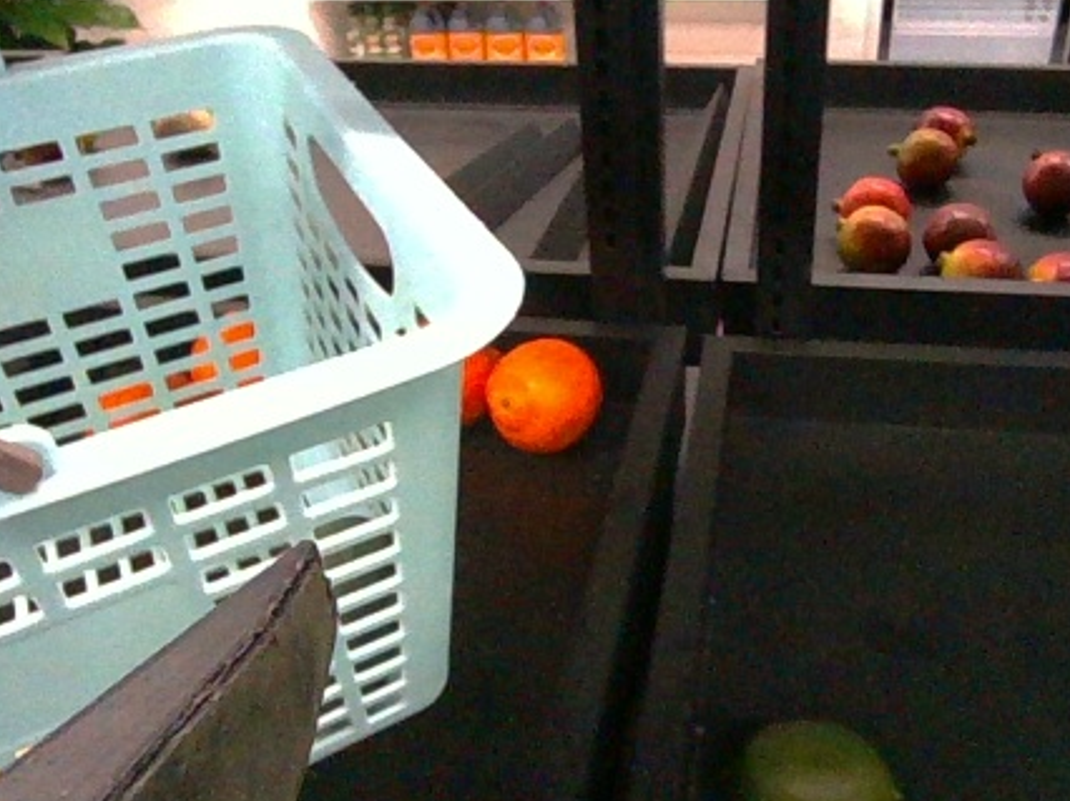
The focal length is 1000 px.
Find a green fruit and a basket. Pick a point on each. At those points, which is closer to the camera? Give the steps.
Green fruit: at (817, 784), depth ≈ 50.4 cm
Basket: at (209, 430), depth ≈ 23.5 cm
Comparison: 23.5 < 50.4
Closer: basket
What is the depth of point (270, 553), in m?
0.29
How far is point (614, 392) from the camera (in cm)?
80.4
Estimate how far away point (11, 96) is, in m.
0.42
